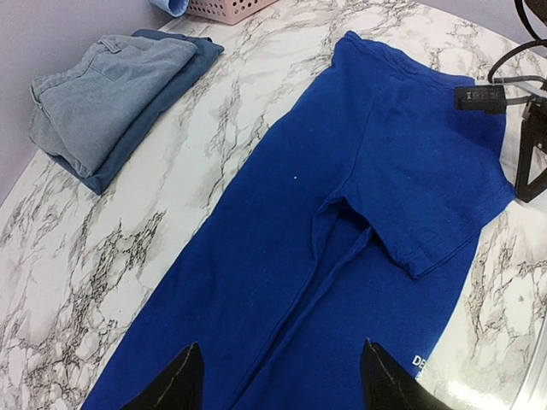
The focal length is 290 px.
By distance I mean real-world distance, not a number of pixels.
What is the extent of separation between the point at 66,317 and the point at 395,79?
18.17 inches

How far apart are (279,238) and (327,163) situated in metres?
0.082

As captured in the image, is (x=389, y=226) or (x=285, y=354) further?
(x=389, y=226)

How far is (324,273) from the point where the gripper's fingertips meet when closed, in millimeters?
134

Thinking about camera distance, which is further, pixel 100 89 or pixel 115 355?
pixel 100 89

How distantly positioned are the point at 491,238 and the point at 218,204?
0.261 metres

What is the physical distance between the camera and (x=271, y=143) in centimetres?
27.6

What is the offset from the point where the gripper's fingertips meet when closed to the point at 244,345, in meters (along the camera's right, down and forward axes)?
(-0.028, 0.052, 0.115)

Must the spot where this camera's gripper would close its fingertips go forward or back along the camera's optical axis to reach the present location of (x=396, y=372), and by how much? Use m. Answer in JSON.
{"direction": "back", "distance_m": 0.024}

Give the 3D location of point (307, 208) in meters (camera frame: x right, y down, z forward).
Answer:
(0.024, -0.002, 0.244)

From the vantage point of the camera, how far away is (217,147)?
30.2 cm

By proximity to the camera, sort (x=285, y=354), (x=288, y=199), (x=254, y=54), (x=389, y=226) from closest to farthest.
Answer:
(x=285, y=354) → (x=389, y=226) → (x=288, y=199) → (x=254, y=54)

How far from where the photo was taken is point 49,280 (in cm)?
26.2

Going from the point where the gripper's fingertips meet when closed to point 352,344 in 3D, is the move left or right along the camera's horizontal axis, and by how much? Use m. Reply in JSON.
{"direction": "right", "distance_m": 0.055}

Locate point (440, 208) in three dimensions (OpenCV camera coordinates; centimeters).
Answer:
(14.4, -0.2, 23.0)

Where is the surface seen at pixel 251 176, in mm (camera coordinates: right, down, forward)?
(-25, -32, 266)

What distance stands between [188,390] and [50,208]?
1.203ft

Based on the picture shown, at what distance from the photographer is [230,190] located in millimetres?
264

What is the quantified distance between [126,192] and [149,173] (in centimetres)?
3.5

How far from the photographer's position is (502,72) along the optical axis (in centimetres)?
30.8

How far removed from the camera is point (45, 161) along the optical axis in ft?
1.147

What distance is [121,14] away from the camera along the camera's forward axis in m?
0.393

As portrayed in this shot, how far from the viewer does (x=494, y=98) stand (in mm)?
197

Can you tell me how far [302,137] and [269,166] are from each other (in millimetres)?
43

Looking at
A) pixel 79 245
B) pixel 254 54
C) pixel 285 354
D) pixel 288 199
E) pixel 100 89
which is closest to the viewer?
pixel 285 354

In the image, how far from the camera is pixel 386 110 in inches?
10.91

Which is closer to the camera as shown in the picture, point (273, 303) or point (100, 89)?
point (273, 303)
